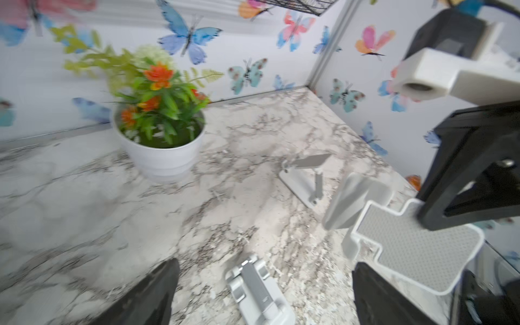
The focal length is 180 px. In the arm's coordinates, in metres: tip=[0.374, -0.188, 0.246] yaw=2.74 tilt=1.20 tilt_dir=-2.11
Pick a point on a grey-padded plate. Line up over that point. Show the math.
Grey-padded plate: pixel (428, 256)
Where the gripper would land: (210, 310)
Offset right in the image ≈ 0.144 m
Offset up in the image ≈ 0.020 m
Image right, in the arm's axes = (cos(yaw), sin(yaw)) = (cos(2.74), sin(2.74)) = (-0.920, 0.391)
Image up, in the arm's axes = (-sin(yaw), cos(yaw)) = (-0.391, -0.920)
Move = offset right * image right + offset up * image up = 0.144 * (-0.920, 0.391) + 0.020 * (-0.391, -0.920) = (-0.140, 0.038) m
Target = tip + move = (0.374, -0.188) + (-0.140, 0.038) = (0.234, -0.150) m
Distance to move = sqrt((-0.140)^2 + 0.038^2) = 0.145 m
Lined up before the move (within 0.02 m)? 0.145 >= 0.02, so no
